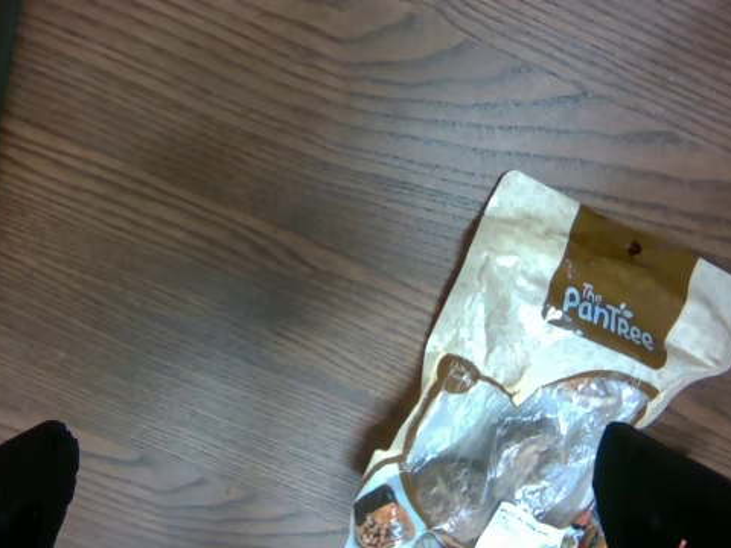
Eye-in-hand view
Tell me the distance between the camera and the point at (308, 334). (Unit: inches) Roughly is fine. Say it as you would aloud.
Eleven inches
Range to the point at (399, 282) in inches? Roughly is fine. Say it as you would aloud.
Eleven inches
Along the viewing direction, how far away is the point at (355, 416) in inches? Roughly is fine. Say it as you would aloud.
Eleven inches
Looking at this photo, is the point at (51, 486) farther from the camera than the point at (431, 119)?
No
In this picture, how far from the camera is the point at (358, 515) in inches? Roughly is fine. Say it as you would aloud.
Eleven inches
